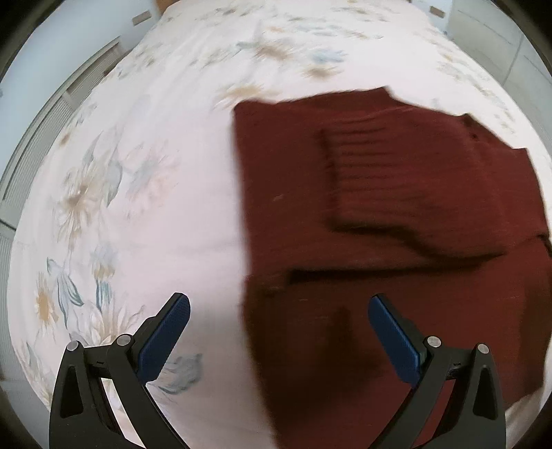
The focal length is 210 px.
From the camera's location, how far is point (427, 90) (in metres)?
0.232

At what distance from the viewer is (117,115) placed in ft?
0.846

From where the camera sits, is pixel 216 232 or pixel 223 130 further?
pixel 223 130

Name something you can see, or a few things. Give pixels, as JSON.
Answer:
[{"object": "garment", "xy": [397, 193]}]

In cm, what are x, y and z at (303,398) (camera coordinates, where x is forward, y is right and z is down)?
(11.4, 1.8, 11.6)

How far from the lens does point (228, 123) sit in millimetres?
211

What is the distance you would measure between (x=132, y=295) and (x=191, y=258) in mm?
71

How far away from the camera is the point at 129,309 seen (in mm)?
148

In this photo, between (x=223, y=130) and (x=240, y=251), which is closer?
(x=240, y=251)

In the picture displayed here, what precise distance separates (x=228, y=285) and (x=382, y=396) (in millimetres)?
149

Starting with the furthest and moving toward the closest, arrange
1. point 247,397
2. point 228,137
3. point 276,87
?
1. point 276,87
2. point 228,137
3. point 247,397

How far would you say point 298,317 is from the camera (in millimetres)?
135

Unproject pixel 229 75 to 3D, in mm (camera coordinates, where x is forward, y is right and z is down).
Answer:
(254, -74, -240)

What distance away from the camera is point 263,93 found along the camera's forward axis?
0.743 feet

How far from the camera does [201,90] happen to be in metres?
0.245

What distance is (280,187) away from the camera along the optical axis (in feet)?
0.547

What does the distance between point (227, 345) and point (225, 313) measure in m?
0.025

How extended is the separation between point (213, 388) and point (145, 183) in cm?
20.7
